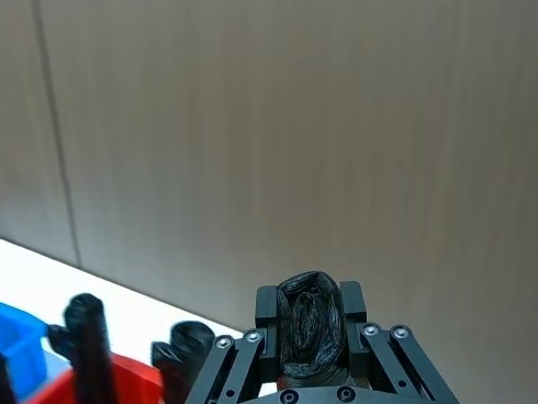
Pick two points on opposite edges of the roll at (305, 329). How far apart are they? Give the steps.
Real span ≈ 2.2 cm
Edges: (278, 330), (345, 329)
Apparent span = √((345 - 278)² + (330 - 329)²) = 67 px
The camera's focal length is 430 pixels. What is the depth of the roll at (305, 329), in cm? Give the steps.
Distance from the camera = focal length · real span / apparent span = 430 · 2.2 / 67 = 14.1 cm
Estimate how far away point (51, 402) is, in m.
0.422
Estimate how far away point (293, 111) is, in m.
0.466
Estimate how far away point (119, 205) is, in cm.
64.1
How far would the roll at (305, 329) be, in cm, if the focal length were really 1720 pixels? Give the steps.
Distance from the camera = focal length · real span / apparent span = 1720 · 2.2 / 67 = 56.5 cm
